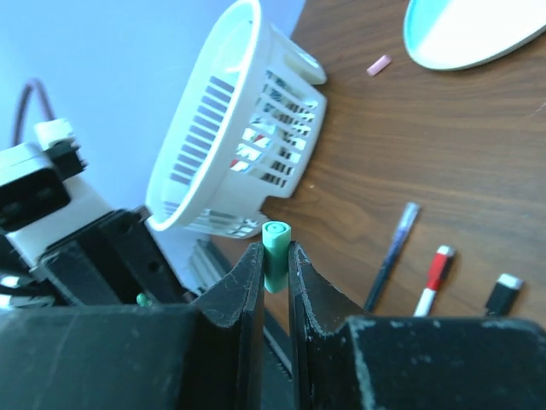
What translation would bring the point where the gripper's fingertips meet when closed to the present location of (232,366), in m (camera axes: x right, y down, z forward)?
(-0.006, 0.008, -0.094)

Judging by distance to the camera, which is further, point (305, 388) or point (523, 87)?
point (523, 87)

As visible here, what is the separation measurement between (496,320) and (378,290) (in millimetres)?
328

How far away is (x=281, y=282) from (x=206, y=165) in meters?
0.32

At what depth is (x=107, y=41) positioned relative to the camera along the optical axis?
0.63 metres

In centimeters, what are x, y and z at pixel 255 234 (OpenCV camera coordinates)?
(-4.1, 4.1, 57.1)

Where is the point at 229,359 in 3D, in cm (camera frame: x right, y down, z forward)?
(-0.8, 2.3, 5.3)

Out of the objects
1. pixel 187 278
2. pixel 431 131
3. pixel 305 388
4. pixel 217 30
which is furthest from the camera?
pixel 187 278

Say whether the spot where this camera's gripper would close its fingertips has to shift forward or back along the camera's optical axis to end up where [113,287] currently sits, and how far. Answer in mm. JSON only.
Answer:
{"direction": "forward", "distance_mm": 68}

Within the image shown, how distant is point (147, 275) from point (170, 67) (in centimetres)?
60.0

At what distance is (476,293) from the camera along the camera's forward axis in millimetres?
271

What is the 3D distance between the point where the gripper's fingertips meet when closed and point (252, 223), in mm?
403

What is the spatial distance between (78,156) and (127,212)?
0.148ft

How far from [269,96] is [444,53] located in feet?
0.72

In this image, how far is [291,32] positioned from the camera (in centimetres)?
76.9

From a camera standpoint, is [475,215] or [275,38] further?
[275,38]

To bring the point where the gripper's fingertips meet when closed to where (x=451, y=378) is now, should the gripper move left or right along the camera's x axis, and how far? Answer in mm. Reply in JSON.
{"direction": "right", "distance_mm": 17}

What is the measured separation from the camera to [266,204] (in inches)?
23.45

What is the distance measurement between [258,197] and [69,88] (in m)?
0.43

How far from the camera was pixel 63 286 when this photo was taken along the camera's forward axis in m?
0.19

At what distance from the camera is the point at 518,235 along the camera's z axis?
0.849ft

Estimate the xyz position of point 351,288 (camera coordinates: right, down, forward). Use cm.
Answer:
(8.1, 8.9, 38.2)

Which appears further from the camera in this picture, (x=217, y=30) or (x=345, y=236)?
(x=217, y=30)

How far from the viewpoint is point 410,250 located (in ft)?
1.09

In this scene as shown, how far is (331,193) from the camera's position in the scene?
463mm

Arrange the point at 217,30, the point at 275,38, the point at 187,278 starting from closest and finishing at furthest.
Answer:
the point at 275,38 → the point at 217,30 → the point at 187,278

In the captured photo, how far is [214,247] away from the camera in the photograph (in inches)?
29.13
